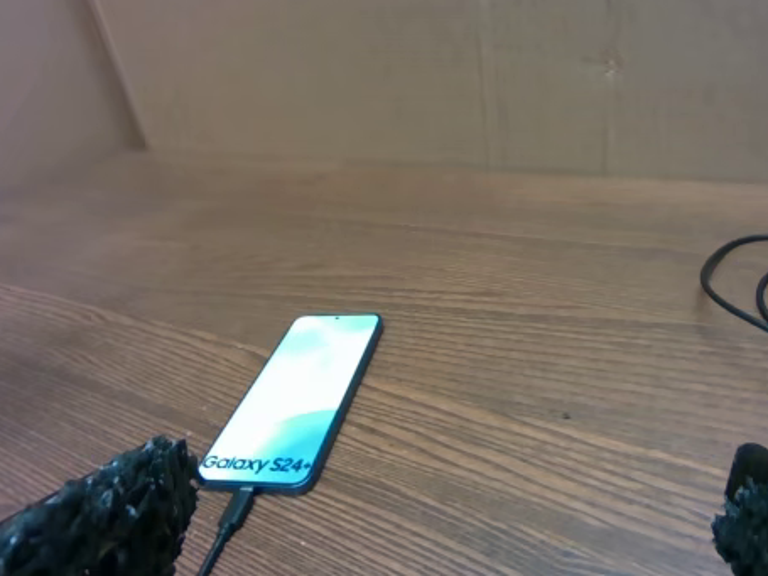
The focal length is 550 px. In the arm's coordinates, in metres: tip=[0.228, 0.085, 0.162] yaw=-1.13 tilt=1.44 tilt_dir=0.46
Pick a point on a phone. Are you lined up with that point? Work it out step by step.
Phone: pixel (269, 451)
Where the gripper would land if it went straight down: below the image
Error right in the image ~ -0.139 m
Error up in the image ~ 0.156 m
Image right, in the arm's axes = (cos(yaw), sin(yaw)) = (cos(-1.13), sin(-1.13)) = (0.427, -0.904)
Image up, in the arm's axes = (-sin(yaw), cos(yaw)) = (0.904, 0.427)
Move = error right * image right + error up * image up = -0.139 * (0.427, -0.904) + 0.156 * (0.904, 0.427) = (0.082, 0.192) m
Target = tip + move = (0.228, 0.085) + (0.082, 0.192) = (0.310, 0.277) m
Length of the move = sqrt(0.082**2 + 0.192**2) = 0.209 m
Lined up (within 0.02 m)? 0.209 >= 0.02, so no
